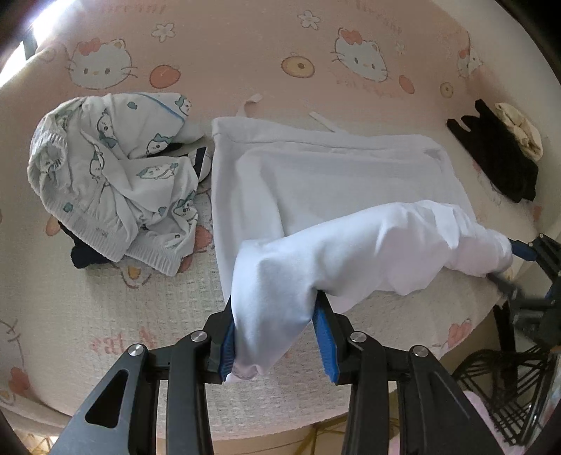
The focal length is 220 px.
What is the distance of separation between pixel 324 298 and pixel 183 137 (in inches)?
9.06

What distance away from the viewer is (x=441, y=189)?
0.281 metres

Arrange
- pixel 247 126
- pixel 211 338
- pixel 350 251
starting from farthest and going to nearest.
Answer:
pixel 247 126 > pixel 350 251 > pixel 211 338

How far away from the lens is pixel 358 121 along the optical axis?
32.6 centimetres

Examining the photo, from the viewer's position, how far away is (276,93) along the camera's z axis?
0.317 m

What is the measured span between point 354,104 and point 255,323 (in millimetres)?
412

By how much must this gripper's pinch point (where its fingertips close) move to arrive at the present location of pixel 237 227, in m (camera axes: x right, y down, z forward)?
(-0.038, -0.044, 0.067)

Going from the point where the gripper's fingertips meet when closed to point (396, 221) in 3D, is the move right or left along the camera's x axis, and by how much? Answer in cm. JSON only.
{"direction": "right", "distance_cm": 6.9}

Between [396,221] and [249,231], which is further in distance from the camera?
[249,231]

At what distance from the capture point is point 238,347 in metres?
0.089

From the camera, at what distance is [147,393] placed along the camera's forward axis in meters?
0.047

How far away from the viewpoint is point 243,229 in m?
0.198

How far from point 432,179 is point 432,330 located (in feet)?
0.800

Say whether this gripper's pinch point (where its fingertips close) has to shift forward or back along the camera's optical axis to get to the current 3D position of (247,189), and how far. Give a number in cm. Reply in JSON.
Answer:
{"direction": "forward", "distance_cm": 8.6}

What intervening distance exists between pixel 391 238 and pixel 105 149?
9.85 inches

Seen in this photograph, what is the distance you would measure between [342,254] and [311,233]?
0.79 inches

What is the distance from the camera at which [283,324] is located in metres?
0.099

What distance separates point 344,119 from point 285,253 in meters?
0.323

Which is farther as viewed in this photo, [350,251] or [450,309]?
[450,309]

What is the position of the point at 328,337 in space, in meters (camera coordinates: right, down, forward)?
(0.020, 0.040, 0.077)

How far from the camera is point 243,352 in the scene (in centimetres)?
9.0

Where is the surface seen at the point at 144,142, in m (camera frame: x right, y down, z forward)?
(-0.142, -0.101, 0.180)

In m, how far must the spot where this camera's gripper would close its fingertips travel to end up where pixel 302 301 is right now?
0.031

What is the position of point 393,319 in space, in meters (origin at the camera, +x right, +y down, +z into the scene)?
(0.117, 0.083, 0.185)

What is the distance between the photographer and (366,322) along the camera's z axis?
182mm

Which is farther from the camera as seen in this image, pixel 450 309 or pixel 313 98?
pixel 313 98

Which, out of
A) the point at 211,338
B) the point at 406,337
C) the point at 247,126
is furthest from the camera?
the point at 247,126
